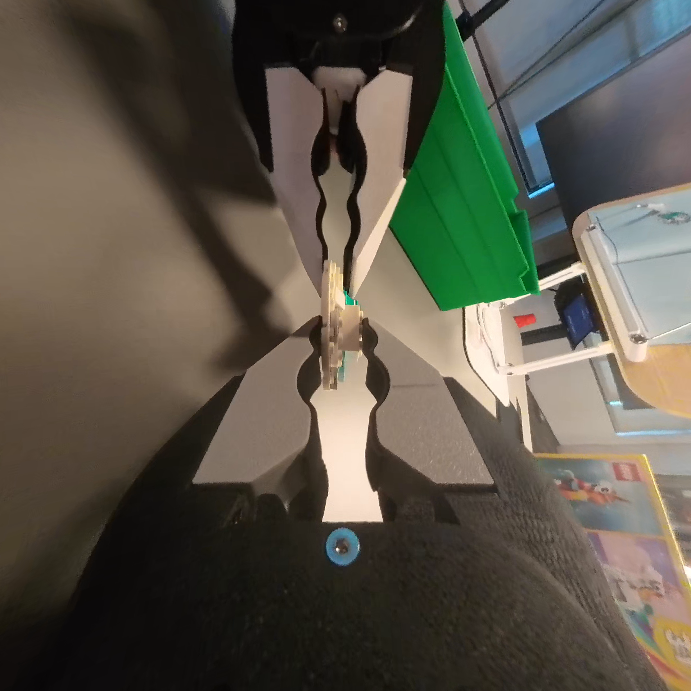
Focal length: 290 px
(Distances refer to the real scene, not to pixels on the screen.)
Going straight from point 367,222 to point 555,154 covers 135.7 cm.
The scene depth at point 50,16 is 12.1 cm.
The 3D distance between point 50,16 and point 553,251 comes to 289.8 cm.
